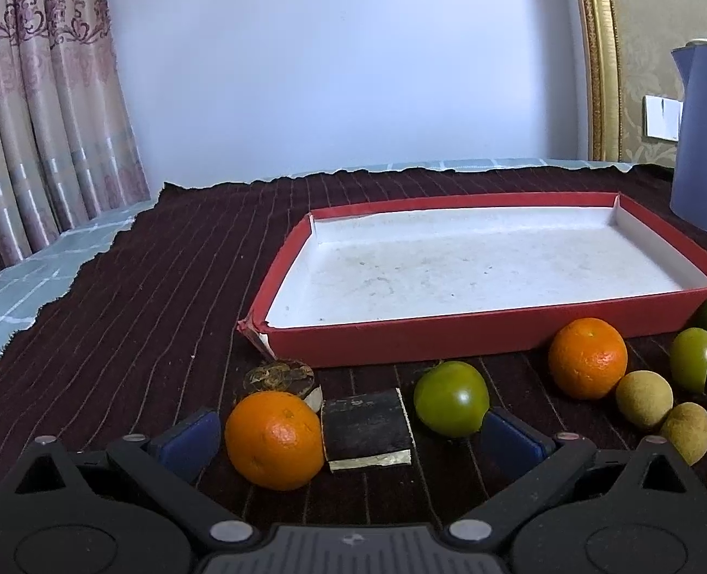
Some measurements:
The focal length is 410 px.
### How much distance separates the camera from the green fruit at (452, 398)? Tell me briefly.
About 6.3 in from the camera.

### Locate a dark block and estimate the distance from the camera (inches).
(367, 431), 5.8 in

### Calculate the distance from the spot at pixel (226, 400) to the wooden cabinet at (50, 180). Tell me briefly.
This image doesn't seem to have a wooden cabinet in it.

